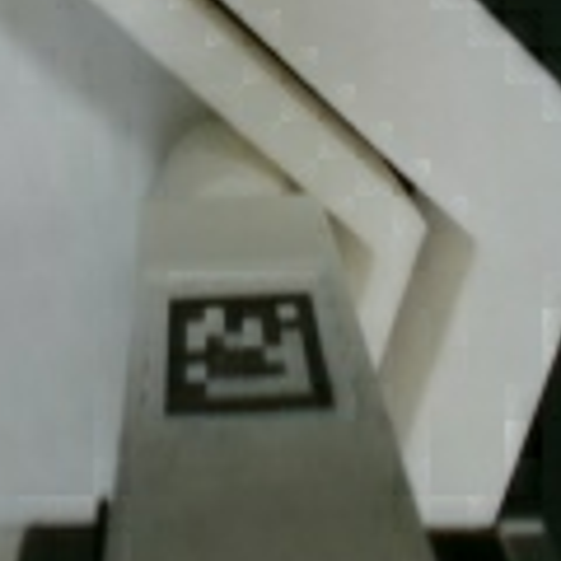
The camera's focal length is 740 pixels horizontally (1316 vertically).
Question: what depth is the surface at (525, 67) at
[cm] Format: JSON
Answer: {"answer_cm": 12.9}

Question: Say which is nearer to the lens: the surface at (287, 329) or the surface at (521, 432). Format: JSON
Answer: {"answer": "surface at (287, 329)"}

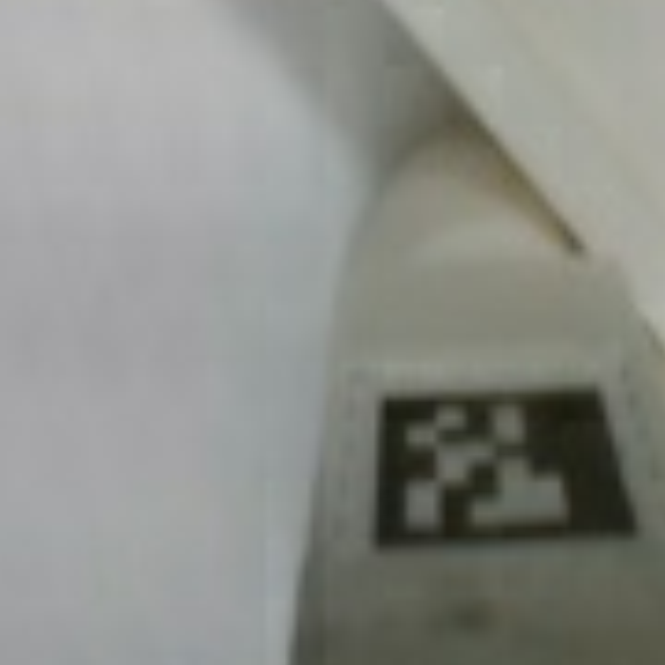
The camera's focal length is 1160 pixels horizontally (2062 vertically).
Question: what depth is the surface at (387, 114) at
[cm] Format: JSON
Answer: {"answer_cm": 15.9}

Question: Say which is nearer to the lens: the surface at (181, 99) or the surface at (609, 166). Format: JSON
Answer: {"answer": "surface at (609, 166)"}

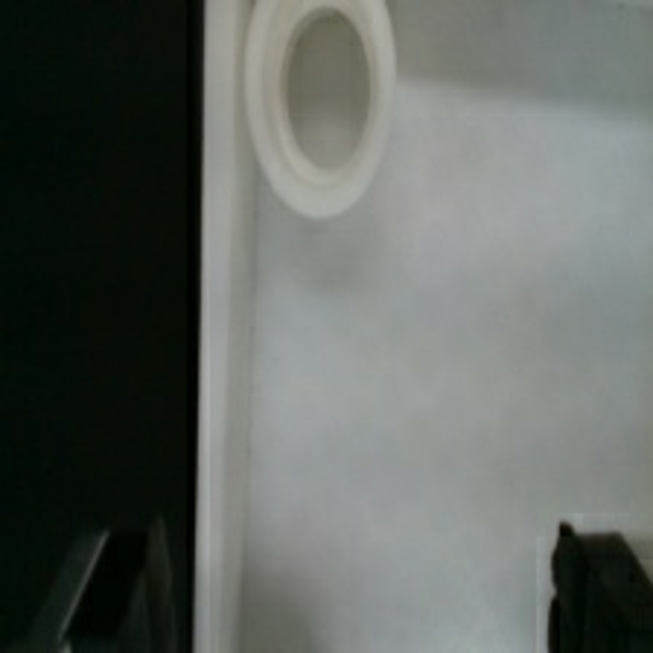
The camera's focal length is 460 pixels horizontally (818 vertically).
Question: what depth is the surface at (485, 479) at
[cm] Format: JSON
Answer: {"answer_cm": 13.5}

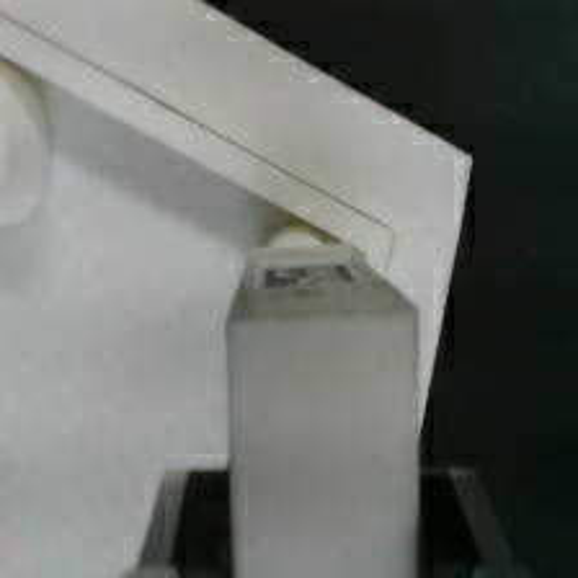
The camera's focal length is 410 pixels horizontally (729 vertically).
Question: what depth is the surface at (421, 310) at
[cm] Format: JSON
Answer: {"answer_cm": 13.6}

